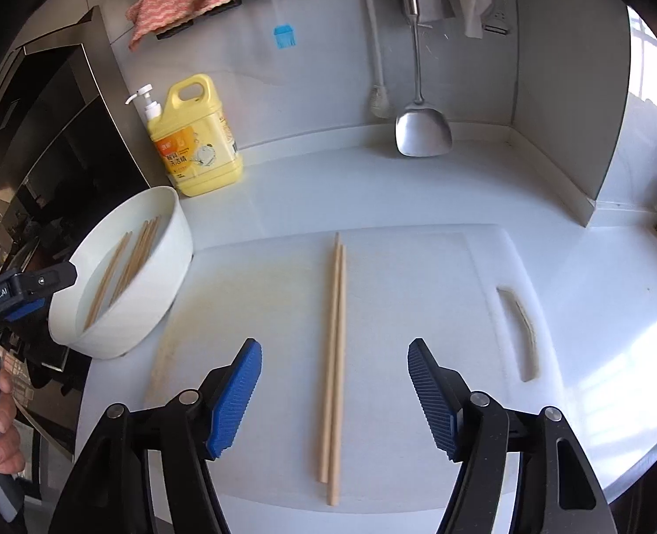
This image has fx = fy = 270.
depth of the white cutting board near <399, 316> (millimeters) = 221
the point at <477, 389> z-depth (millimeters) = 167
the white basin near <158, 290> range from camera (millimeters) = 257
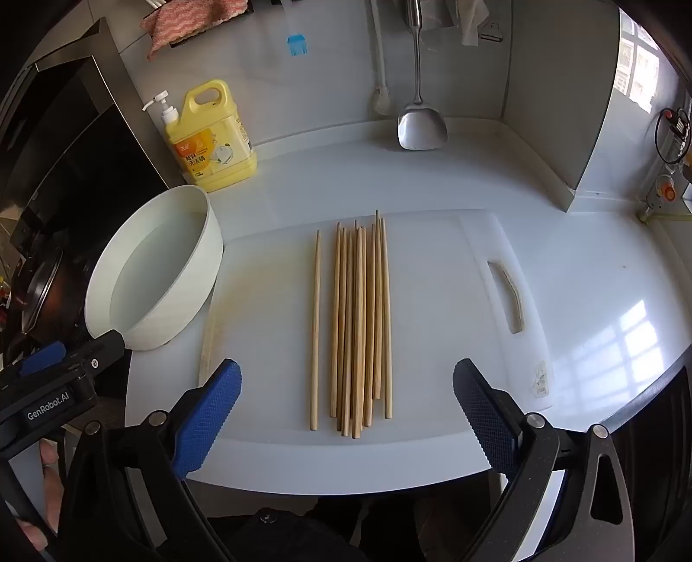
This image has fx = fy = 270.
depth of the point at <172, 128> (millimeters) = 320
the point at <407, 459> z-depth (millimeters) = 201
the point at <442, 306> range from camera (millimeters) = 267
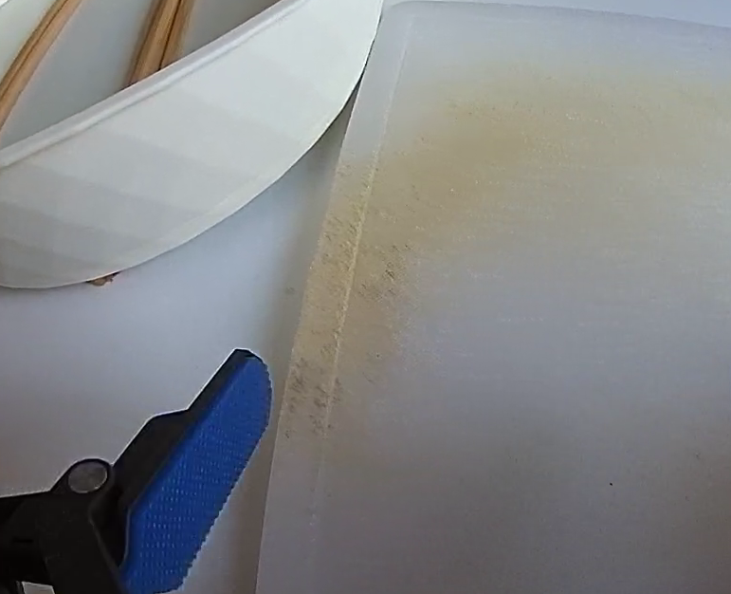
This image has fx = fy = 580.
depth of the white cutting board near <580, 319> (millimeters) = 156
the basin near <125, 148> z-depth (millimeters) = 138
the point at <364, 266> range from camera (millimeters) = 175
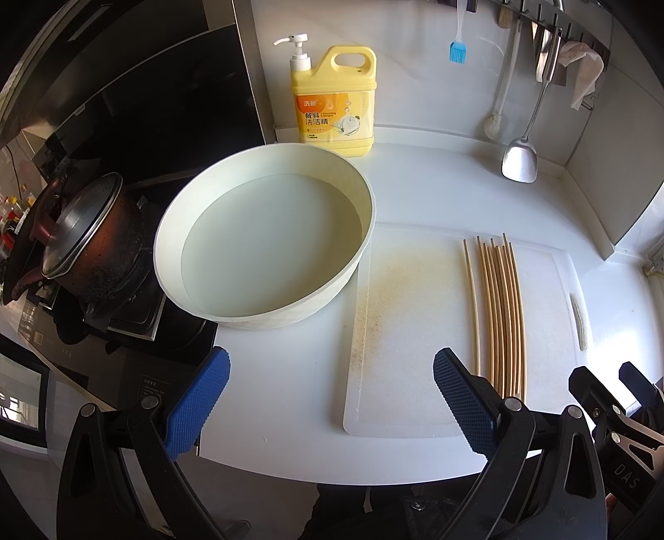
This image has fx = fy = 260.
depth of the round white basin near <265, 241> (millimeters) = 326
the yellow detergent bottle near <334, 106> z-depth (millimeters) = 343
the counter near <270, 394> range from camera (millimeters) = 252
